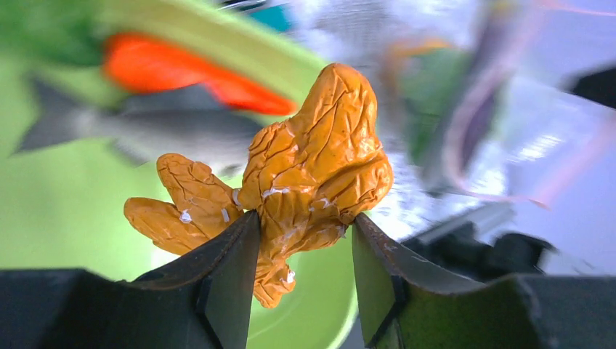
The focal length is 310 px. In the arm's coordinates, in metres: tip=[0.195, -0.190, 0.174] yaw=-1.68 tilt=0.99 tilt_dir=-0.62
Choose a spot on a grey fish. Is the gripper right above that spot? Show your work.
Grey fish: pixel (172, 121)
Where the gripper would land: (304, 217)
Error right in the image ≈ -0.027 m
Error up in the image ≈ 0.056 m
Image right, in the arm's axes = (cos(yaw), sin(yaw)) = (cos(-1.68), sin(-1.68)) = (-0.109, -0.994)
Image up, in the arm's axes = (-sin(yaw), cos(yaw)) = (0.994, -0.109)
Move = error right * image right + error up * image up = -0.027 * (-0.109, -0.994) + 0.056 * (0.994, -0.109) = (0.059, 0.021) m
Goal = tip + move = (0.195, -0.190) + (0.059, 0.021) = (0.254, -0.169) m
Length of the move = sqrt(0.059^2 + 0.021^2) = 0.063 m
Lined up (within 0.02 m)? 0.063 >= 0.02, so no
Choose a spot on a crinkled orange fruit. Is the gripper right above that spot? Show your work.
Crinkled orange fruit: pixel (319, 176)
Where the gripper would land: (304, 217)
Error right in the image ≈ -0.005 m, ignoring height (the point only appears right of the landing spot because of the viewpoint)
Error up in the image ≈ 0.020 m
Image right, in the arm's axes = (cos(yaw), sin(yaw)) = (cos(-1.68), sin(-1.68)) = (-0.109, -0.994)
Image up, in the arm's axes = (-sin(yaw), cos(yaw)) = (0.994, -0.109)
Move = error right * image right + error up * image up = -0.005 * (-0.109, -0.994) + 0.020 * (0.994, -0.109) = (0.020, 0.003) m
Goal = tip + move = (0.195, -0.190) + (0.020, 0.003) = (0.215, -0.187) m
Length of the move = sqrt(0.020^2 + 0.003^2) = 0.02022 m
Lined up (within 0.02 m)? 0.02022 >= 0.02, so no
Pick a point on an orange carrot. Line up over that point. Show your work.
Orange carrot: pixel (150, 65)
Where the gripper would land: (304, 217)
Error right in the image ≈ -0.044 m
Error up in the image ≈ 0.095 m
Image right, in the arm's axes = (cos(yaw), sin(yaw)) = (cos(-1.68), sin(-1.68)) = (-0.109, -0.994)
Image up, in the arm's axes = (-sin(yaw), cos(yaw)) = (0.994, -0.109)
Move = error right * image right + error up * image up = -0.044 * (-0.109, -0.994) + 0.095 * (0.994, -0.109) = (0.099, 0.033) m
Goal = tip + move = (0.195, -0.190) + (0.099, 0.033) = (0.294, -0.157) m
Length of the move = sqrt(0.099^2 + 0.033^2) = 0.104 m
Lined up before the move (within 0.02 m)? 0.104 >= 0.02, so no
